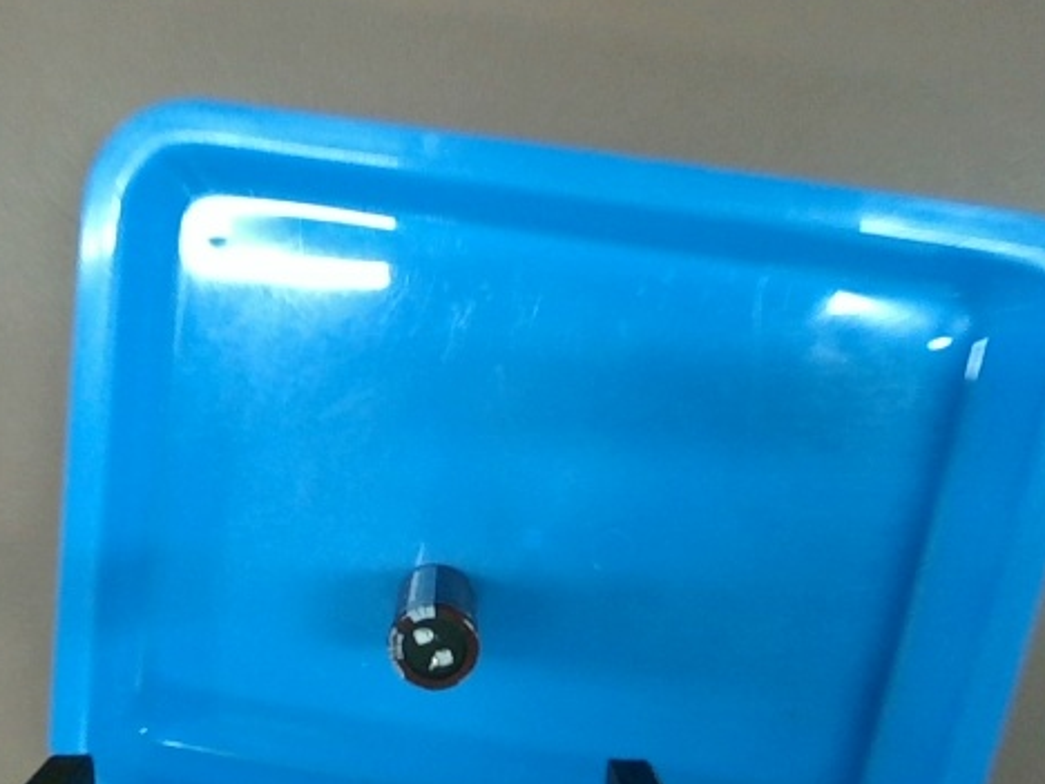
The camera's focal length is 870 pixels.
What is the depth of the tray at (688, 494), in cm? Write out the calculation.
Real size ~ 33.4 cm
Edges: (67, 461), (1040, 597)
Size in the image = sqrt((1040 - 67)**2 + (597 - 461)**2) = 982 px
Depth = focal length * real size / size in the image = 870 * 33.4 / 982 = 29.6 cm
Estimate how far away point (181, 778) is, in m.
0.339
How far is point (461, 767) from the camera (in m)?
0.346
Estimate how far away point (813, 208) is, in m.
0.269
